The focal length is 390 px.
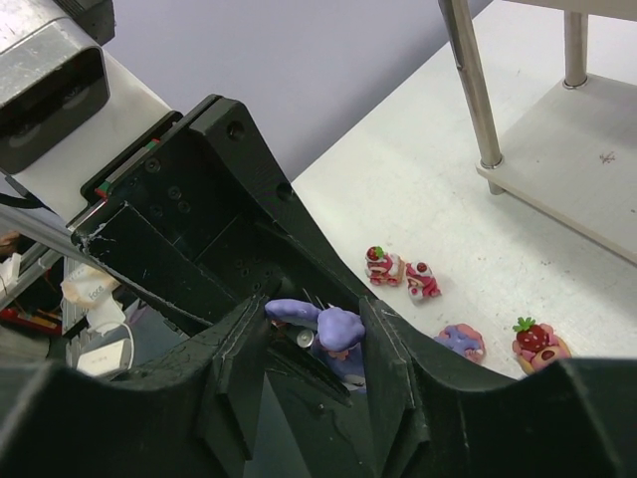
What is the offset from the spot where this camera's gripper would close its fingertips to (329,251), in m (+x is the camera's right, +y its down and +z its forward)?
(0.009, -0.013, 0.019)

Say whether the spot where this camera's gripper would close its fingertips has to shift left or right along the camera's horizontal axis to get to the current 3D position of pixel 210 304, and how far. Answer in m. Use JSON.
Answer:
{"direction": "left", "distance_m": 0.037}

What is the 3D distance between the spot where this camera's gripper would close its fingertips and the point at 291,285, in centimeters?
2.6

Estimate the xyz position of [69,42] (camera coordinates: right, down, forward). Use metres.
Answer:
(-0.067, -0.053, 0.105)

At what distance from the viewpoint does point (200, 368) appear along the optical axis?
7.4cm

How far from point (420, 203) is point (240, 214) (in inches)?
20.46

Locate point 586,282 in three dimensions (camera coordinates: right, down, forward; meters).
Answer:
(0.326, 0.054, 0.466)

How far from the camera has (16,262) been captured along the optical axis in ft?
3.987

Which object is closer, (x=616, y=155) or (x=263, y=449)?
(x=616, y=155)

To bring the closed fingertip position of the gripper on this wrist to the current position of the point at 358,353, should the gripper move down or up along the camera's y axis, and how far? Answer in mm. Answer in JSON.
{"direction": "down", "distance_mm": 26}

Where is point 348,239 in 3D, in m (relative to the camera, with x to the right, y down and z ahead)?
(0.056, 0.003, 0.681)

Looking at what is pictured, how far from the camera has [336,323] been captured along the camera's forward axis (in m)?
0.134

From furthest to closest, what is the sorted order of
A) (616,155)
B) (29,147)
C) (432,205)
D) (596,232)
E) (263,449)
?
(432,205) > (263,449) > (616,155) > (596,232) > (29,147)

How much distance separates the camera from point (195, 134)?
0.474ft

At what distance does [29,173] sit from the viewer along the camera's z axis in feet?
0.429

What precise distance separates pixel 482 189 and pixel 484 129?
140 mm

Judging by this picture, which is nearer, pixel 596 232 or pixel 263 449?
pixel 596 232

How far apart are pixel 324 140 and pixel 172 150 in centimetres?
73.5

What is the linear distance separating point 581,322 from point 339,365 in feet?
1.384

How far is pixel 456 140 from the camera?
2.199ft

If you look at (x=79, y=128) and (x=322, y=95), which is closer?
(x=79, y=128)

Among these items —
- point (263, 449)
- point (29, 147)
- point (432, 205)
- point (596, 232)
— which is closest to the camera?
point (29, 147)

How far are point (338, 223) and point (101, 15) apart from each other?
0.607 metres

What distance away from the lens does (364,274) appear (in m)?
0.628

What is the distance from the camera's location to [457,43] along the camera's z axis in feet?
1.279

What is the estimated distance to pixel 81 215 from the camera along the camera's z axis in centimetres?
13.7

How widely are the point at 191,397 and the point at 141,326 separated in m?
0.857
